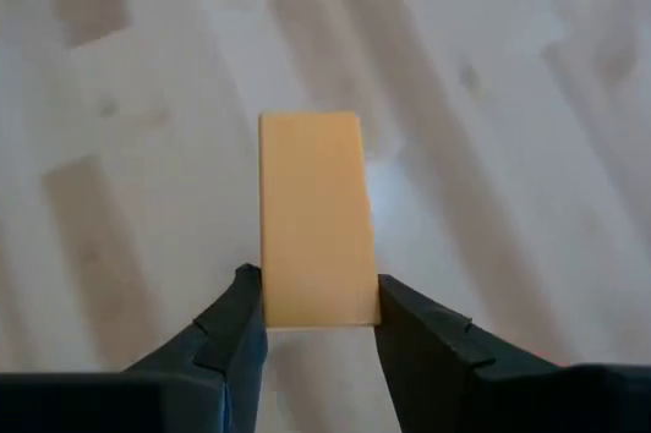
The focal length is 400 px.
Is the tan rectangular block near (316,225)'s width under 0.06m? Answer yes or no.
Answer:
Yes.
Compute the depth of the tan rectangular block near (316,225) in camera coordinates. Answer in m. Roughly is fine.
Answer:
~0.10m.
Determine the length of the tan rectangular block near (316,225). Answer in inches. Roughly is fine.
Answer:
~2in.
